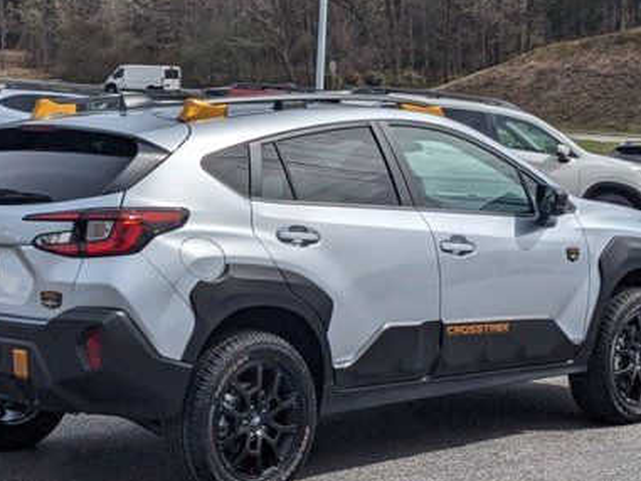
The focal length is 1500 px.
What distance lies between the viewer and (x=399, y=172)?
7099 mm

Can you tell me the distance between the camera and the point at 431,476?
22.9ft

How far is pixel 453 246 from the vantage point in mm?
7131

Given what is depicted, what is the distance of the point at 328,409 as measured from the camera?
6671mm

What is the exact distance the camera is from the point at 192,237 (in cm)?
610

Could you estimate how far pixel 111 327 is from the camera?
584 centimetres

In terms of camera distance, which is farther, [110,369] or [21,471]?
[21,471]

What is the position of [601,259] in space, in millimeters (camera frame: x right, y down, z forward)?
(1464, 101, 7900)

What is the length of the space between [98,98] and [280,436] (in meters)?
2.05

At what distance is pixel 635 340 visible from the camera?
8.14 meters

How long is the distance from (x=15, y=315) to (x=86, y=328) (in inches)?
14.9

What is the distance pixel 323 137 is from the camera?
690 centimetres

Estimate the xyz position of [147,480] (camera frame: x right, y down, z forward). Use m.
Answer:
(-0.79, 1.09, 6.81)

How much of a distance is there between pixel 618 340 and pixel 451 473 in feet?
4.78

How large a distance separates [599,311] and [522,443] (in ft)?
2.65

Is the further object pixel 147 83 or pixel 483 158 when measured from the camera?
pixel 147 83

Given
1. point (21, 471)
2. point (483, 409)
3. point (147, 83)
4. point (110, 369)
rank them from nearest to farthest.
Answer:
point (110, 369)
point (21, 471)
point (483, 409)
point (147, 83)

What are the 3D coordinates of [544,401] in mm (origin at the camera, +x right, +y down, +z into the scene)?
(1323, 951, 8933)

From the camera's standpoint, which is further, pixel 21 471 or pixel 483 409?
pixel 483 409

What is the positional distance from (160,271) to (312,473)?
155 centimetres

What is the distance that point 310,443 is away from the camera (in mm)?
6541

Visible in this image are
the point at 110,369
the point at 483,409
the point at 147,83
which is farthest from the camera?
the point at 147,83

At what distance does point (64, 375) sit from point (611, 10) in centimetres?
7547
